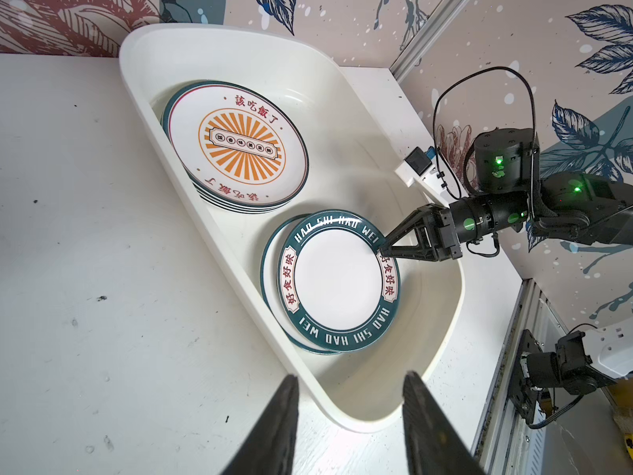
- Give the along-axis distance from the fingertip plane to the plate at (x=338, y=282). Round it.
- 24 cm
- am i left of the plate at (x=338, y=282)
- no
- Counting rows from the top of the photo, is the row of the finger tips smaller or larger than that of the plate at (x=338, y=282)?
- larger
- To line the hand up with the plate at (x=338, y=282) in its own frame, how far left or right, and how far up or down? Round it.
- left: 1 cm, then down: 14 cm
